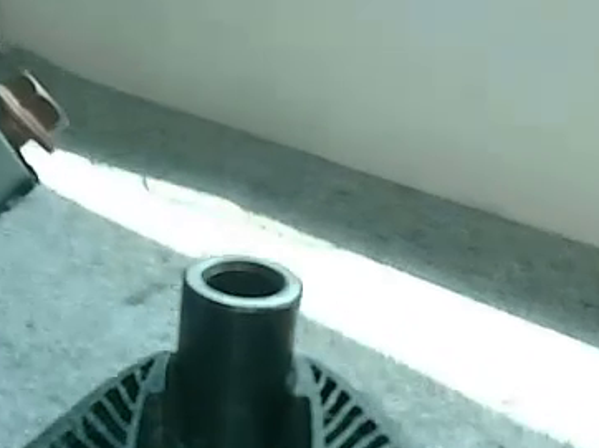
Of the black sleeve @ (x=239, y=321) and the spot at pixel (x=439, y=405), the more remote from the camera is the spot at pixel (x=439, y=405).
Looking through the camera, the spot at pixel (x=311, y=301) is about 400 millimetres away.
From the camera's viewpoint, the farther of the spot at pixel (x=161, y=432) and the spot at pixel (x=553, y=28) is the spot at pixel (x=553, y=28).
From the black sleeve @ (x=239, y=321) to the spot at pixel (x=553, y=28) it is 398 millimetres.
The camera's distance to the spot at pixel (x=536, y=270) comes out to 446 millimetres.
Seen from the camera, the spot at pixel (x=220, y=313) lies at a depth of 108 millimetres.
The spot at pixel (x=399, y=405) and the spot at pixel (x=536, y=270) sit about 157 millimetres from each other.
The depth of the spot at pixel (x=399, y=405) is 333 millimetres.
